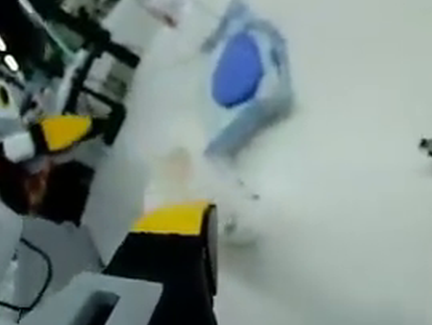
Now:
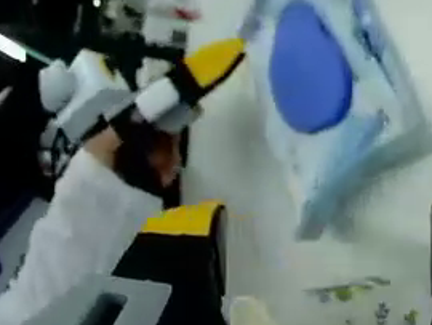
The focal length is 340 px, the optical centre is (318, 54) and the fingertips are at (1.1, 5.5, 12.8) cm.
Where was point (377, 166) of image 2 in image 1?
[259, 123]
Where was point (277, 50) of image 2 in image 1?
[222, 58]
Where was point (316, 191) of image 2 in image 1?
[218, 134]
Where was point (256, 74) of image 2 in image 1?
[202, 72]
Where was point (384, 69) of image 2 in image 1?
[279, 71]
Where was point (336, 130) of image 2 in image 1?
[242, 106]
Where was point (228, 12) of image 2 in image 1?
[195, 31]
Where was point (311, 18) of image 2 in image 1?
[248, 43]
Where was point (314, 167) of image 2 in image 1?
[222, 124]
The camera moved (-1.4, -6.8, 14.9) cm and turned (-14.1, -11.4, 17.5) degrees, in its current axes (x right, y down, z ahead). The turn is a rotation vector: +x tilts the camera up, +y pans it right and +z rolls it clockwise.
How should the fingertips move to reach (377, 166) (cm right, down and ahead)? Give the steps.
In image 1: (259, 123)
Lens distortion: small
Without the rotation = (259, 123) rotated by (14.1, 11.4, -17.5) degrees = (337, 43)
Disparity in y = 43 - 166 = -123 px
Pixels from centre = 43 - 54 = -11 px
Depth = (focal length * move down - pixels from centre * move ahead) / disparity = (340 * (-6.8) - (-11) * 14.9) / (-123) = (-2312 - (-163.9)) / (-123) = -2148.1 / (-123) = 17.5 cm
Right of the camera ~ 3.2 cm
Down from the camera ~ 6.1 cm
Offset = (right, down, depth) - fingertips = (3.2, 6.1, 17.5) - (1.1, 5.5, 12.8) = (2.1, 0.6, 4.7) cm
Would the fingertips close on that exact spot? no
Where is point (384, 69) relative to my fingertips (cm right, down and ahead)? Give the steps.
In image 1: (279, 71)
Lens distortion: small
Without the rotation = (279, 71) rotated by (14.1, 11.4, -17.5) degrees = (340, -12)
Disparity in y = -12 - 69 = -81 px
Pixels from centre = -12 - 54 = -66 px
Depth = (focal length * move down - pixels from centre * move ahead) / disparity = (340 * (-6.8) - (-66) * 14.9) / (-81) = (-2312 - (-983.4)) / (-81) = -1328.6 / (-81) = 16.4 cm
Right of the camera = (x - centre x) * depth / focal length = (384 - 318) * 16.4 / 340 = 3.2 cm
Down from the camera = (y - centre y) * depth / focal length = (69 - 54) * 16.4 / 340 = 0.7 cm
Offset = (right, down, depth) - fingertips = (3.2, 0.7, 16.4) - (1.1, 5.5, 12.8) = (2.1, -4.8, 3.6) cm
Would the fingertips close on that exact spot? no
